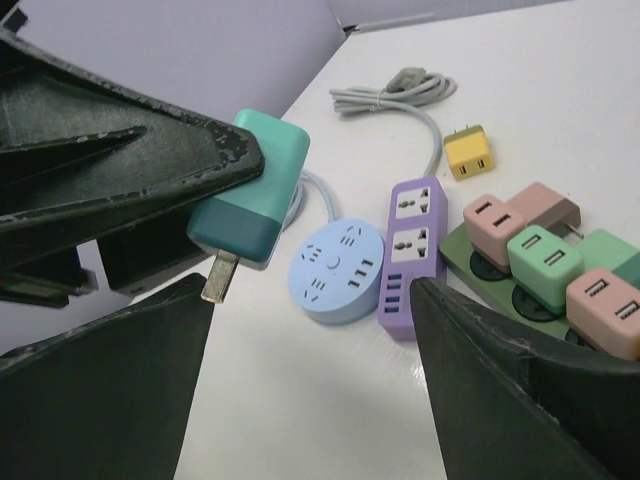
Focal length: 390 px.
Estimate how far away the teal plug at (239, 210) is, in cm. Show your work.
Actual size ≈ 6.2 cm
Edge pixels: (207, 300), (274, 118)
Size in pixels = √((274 − 207)² + (300 − 118)²) = 194 px
Distance from the camera = focal length × actual size ÷ size in pixels = 390 × 6.2 ÷ 194 = 12.5 cm
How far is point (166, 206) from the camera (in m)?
0.112
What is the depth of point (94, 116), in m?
0.116
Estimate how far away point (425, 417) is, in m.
0.293
